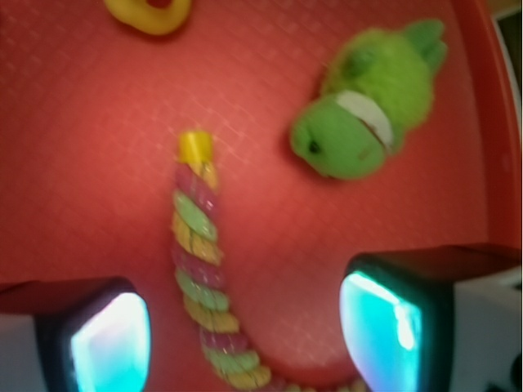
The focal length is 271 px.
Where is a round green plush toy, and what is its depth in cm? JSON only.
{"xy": [367, 115], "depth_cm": 9.2}
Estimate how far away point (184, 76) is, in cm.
10.9
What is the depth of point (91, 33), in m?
0.101
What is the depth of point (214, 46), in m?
0.111
